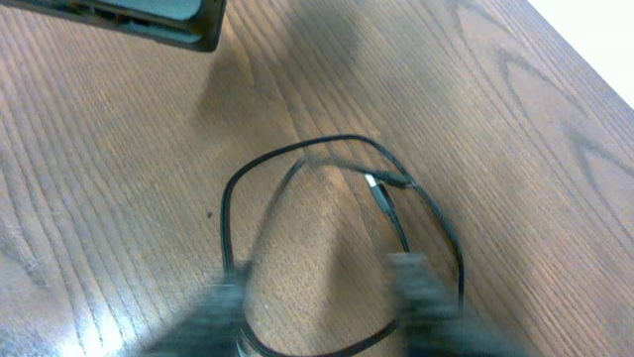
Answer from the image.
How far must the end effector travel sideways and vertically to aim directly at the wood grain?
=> 5 inches to the right, 1 inch up
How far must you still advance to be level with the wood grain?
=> 10 inches
